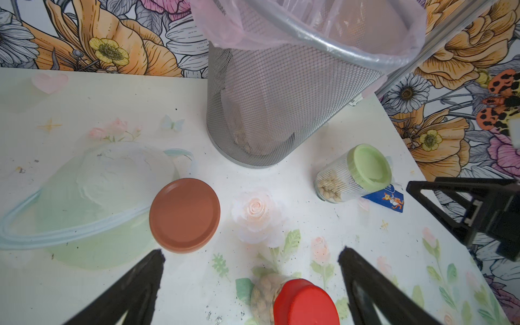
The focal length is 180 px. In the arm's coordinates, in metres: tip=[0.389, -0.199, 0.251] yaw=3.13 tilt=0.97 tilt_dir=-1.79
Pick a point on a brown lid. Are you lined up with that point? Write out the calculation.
Brown lid: at (185, 209)
Spot straight below the gripper: (211, 257)
Gap right in the image ≈ -0.046 m
Gap up in the image ≈ 0.048 m
Image right, in the arm's axes = (cos(yaw), sin(yaw)) = (cos(3.13), sin(3.13)) = (-1.000, 0.012)
Image up, in the arm's axes = (-sin(yaw), cos(yaw)) = (-0.012, -1.000)
Move = gap right × image right + gap up × image up = -0.046 × (-1.000, 0.012) + 0.048 × (-0.012, -1.000) = (0.045, -0.049) m
Goal = tip + move = (0.389, -0.199) + (0.045, -0.049) = (0.434, -0.248) m
Distance to move = √(0.045² + (-0.049)²) = 0.067 m
Lined up (within 0.02 m)? 0.067 ≥ 0.02, so no
